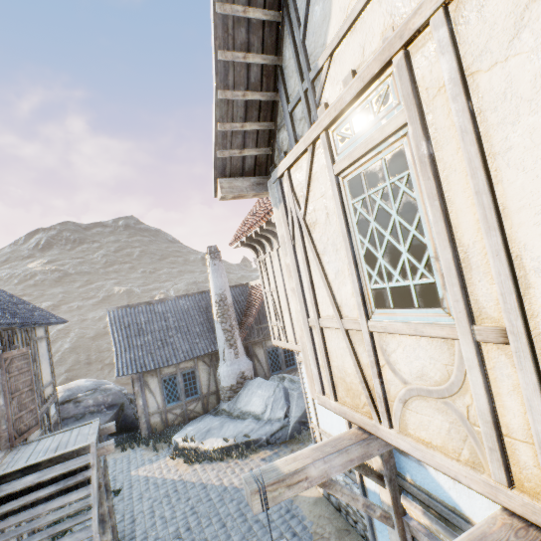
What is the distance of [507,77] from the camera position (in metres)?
1.50

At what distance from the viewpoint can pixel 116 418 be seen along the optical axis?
50.7 feet

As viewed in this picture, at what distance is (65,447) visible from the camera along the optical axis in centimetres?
710

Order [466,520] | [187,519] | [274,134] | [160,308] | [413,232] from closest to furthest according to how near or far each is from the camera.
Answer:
[413,232] < [466,520] < [274,134] < [187,519] < [160,308]

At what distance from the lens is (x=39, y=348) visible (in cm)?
1186

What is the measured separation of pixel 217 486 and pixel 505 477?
9.99 meters

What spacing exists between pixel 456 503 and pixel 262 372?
47.0 feet

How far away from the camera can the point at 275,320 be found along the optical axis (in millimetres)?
8301

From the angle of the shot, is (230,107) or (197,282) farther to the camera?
(197,282)

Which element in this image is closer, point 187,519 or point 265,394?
point 187,519

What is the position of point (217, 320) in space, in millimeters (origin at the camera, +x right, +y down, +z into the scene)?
(-2534, 2391, 15420)

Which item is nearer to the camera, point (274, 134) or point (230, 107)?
point (230, 107)

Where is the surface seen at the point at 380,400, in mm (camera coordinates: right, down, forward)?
(977, 1145, 2828)

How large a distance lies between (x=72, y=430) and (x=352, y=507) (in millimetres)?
6924

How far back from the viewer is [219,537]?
773 cm

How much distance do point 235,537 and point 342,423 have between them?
12.3ft

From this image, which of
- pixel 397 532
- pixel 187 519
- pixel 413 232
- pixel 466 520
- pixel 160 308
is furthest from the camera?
pixel 160 308

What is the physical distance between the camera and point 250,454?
1125cm

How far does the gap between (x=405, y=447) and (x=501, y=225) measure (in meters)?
1.94

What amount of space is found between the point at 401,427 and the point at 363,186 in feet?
6.70

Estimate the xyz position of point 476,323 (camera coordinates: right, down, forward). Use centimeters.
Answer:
(124, 32, 188)

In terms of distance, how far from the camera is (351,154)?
103 inches

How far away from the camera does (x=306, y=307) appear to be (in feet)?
12.9
